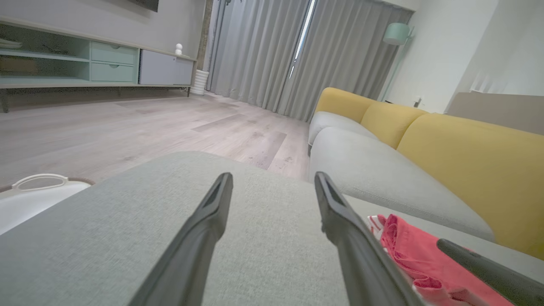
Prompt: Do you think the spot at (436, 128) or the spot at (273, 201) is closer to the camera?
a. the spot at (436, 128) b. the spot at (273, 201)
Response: b. the spot at (273, 201)

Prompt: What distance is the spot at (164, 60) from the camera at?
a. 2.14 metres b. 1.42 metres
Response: a. 2.14 metres

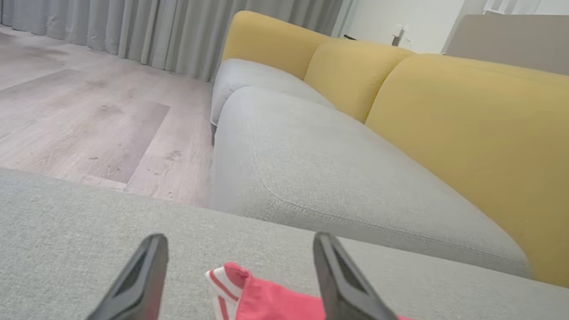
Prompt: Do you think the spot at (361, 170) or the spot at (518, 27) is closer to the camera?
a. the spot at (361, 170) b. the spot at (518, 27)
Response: a. the spot at (361, 170)

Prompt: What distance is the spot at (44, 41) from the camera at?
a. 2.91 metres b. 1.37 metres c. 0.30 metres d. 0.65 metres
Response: a. 2.91 metres

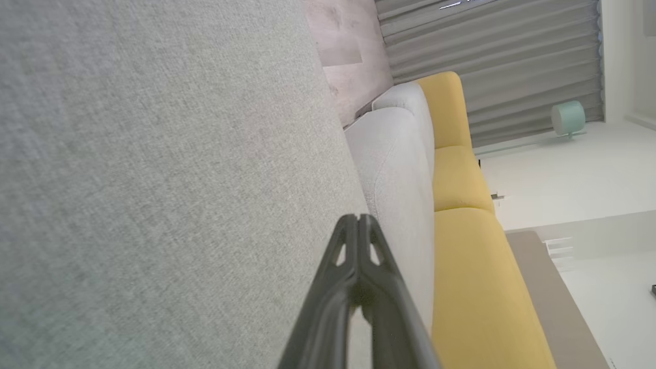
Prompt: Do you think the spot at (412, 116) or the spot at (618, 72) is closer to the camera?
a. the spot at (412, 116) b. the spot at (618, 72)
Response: a. the spot at (412, 116)

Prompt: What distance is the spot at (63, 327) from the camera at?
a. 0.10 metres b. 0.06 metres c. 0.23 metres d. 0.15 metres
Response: a. 0.10 metres

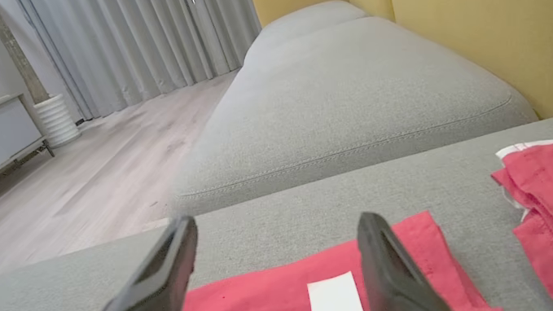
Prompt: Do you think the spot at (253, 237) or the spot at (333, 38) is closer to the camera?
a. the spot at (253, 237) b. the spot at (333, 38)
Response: a. the spot at (253, 237)

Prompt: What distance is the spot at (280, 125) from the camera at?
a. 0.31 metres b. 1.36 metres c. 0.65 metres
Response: c. 0.65 metres

